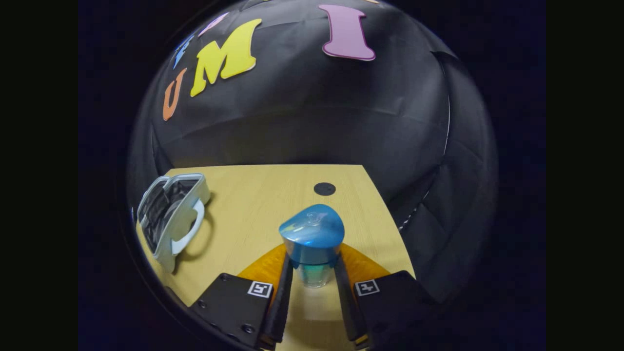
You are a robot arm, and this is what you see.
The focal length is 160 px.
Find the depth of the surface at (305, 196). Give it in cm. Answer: 32.4 centimeters
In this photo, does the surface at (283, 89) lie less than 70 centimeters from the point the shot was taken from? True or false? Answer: true
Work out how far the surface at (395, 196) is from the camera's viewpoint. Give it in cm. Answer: 50.9 centimeters
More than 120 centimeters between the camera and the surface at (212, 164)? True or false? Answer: false
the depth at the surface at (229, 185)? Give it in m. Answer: 0.360 meters
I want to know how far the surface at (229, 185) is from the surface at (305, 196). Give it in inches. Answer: 9.4 inches
